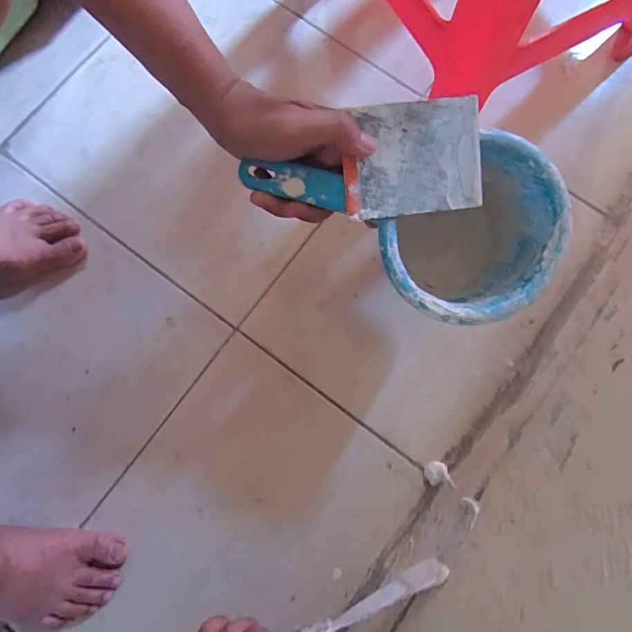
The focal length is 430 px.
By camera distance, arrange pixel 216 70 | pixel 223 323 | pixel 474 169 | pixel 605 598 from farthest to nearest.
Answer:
pixel 223 323, pixel 474 169, pixel 216 70, pixel 605 598

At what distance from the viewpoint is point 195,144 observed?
56.5 centimetres

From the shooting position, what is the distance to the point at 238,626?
36.0 centimetres

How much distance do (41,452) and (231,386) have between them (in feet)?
0.75

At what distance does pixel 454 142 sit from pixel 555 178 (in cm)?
8.3

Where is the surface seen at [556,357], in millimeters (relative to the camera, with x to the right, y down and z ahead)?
(255, 44, 458)

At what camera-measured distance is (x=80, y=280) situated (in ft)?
1.75

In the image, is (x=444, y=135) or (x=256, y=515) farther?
(x=256, y=515)

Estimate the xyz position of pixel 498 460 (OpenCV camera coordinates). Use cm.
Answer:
(17.2, 13.6, 40.8)

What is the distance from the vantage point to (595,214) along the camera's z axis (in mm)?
562

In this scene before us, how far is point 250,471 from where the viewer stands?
0.49m

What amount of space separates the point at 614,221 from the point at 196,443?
23.17 inches

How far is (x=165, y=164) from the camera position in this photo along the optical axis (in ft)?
1.85

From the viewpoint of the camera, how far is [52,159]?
1.851 feet

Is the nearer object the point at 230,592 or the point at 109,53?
the point at 230,592

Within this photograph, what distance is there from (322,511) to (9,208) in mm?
518

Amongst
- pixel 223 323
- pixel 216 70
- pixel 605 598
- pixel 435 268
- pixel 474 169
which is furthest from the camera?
pixel 223 323

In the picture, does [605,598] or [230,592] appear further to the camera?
[230,592]

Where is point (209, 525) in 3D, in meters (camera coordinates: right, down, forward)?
(-0.120, 0.236, 0.486)

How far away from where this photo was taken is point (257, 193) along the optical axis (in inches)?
13.19

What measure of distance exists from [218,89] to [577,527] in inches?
14.33

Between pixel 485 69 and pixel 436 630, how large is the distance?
54.1 centimetres

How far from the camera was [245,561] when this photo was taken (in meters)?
0.48
